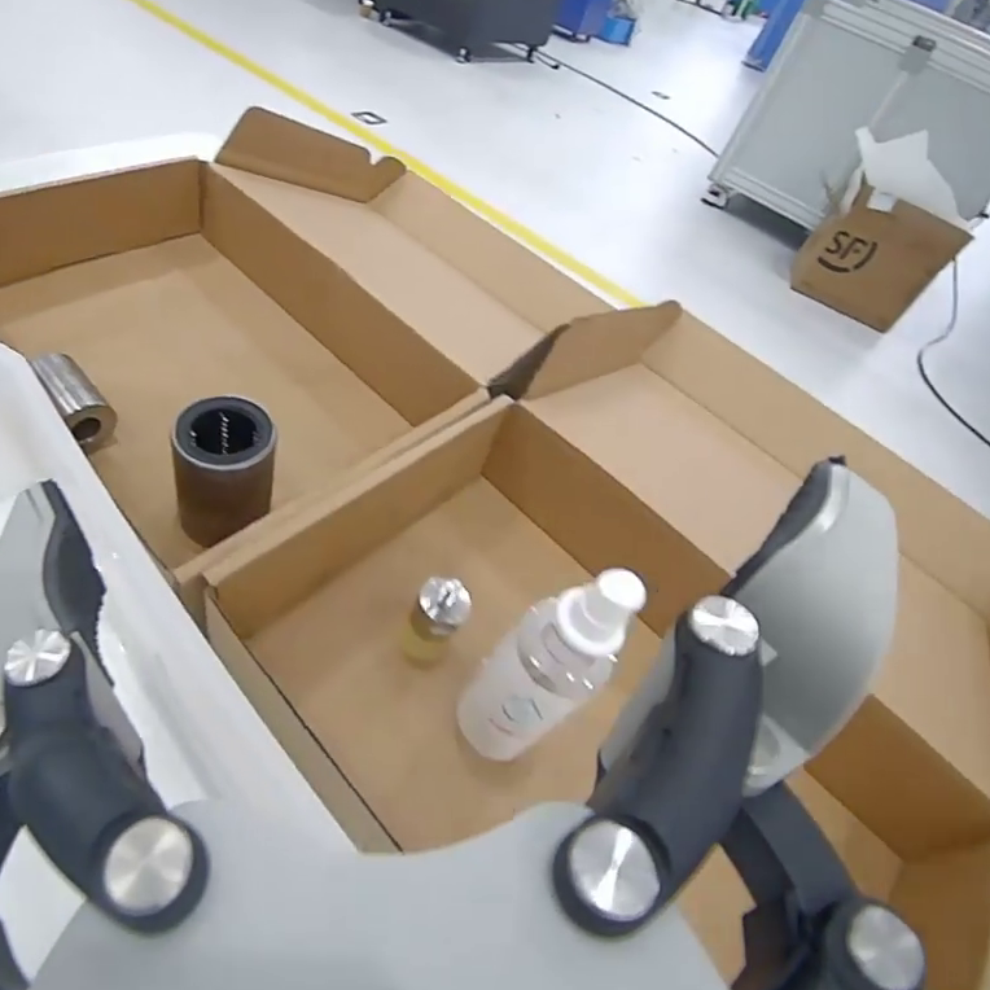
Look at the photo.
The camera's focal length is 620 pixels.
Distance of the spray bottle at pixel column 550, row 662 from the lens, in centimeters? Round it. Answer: 23 cm
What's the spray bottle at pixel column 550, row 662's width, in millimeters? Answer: 39 mm
